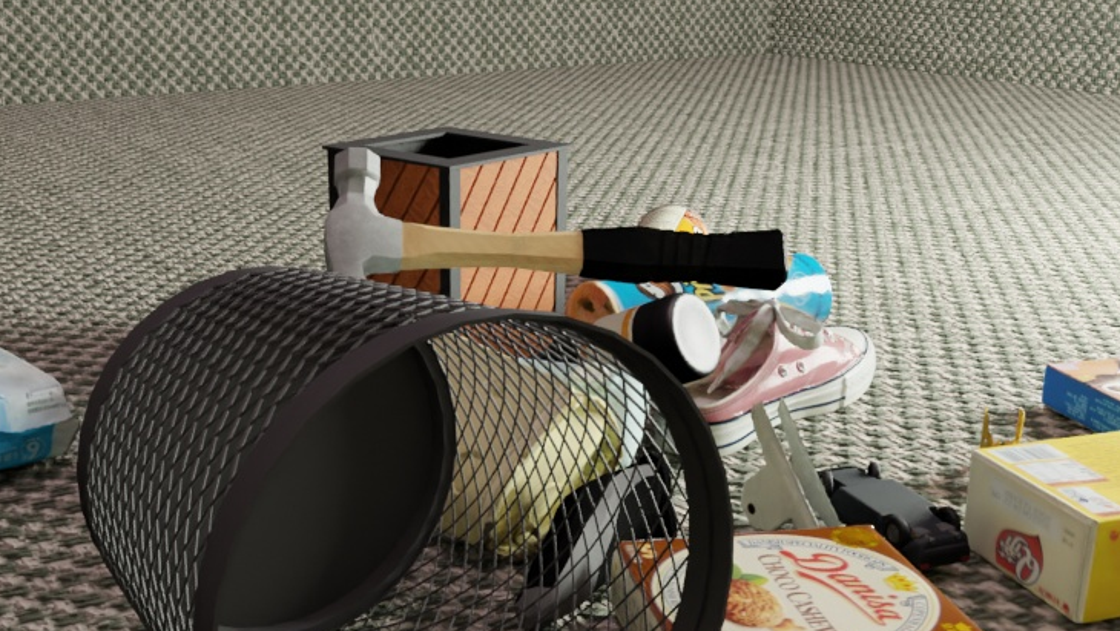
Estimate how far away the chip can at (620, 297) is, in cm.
113.7
